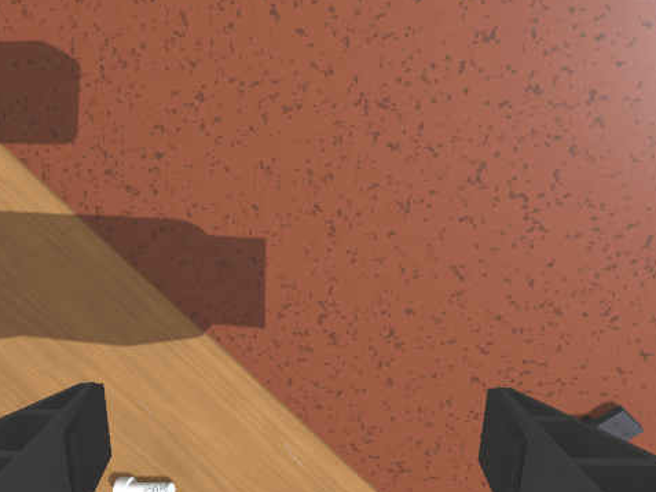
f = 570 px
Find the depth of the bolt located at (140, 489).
Estimated at 11.0 in.
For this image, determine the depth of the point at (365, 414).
Looks like 10.0 in.
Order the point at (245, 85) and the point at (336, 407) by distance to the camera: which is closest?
I'd say the point at (245, 85).
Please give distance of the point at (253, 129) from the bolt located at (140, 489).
Close to 7.5 in.
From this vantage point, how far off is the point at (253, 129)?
Roughly 8.6 in.
